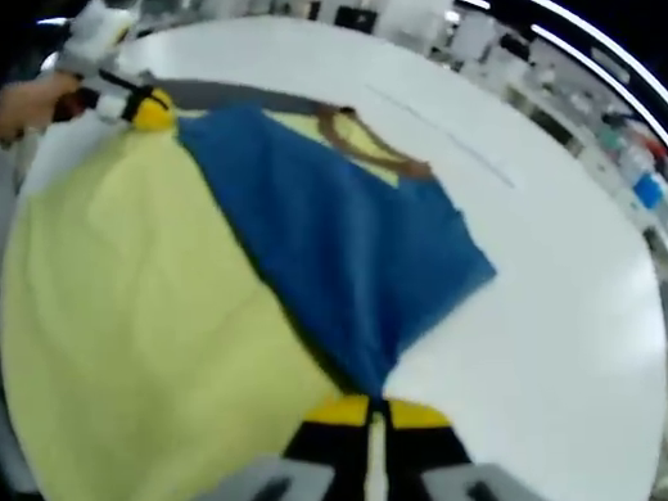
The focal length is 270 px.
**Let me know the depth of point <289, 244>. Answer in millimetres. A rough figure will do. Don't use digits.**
one hundred sixty-six millimetres

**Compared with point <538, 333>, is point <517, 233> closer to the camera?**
nope

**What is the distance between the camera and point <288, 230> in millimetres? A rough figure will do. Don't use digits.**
one hundred seventy-three millimetres

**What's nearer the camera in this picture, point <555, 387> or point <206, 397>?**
point <206, 397>

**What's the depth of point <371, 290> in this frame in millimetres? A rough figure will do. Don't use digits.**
one hundred forty-nine millimetres

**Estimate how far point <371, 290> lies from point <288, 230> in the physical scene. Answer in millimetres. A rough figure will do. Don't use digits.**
sixty-six millimetres

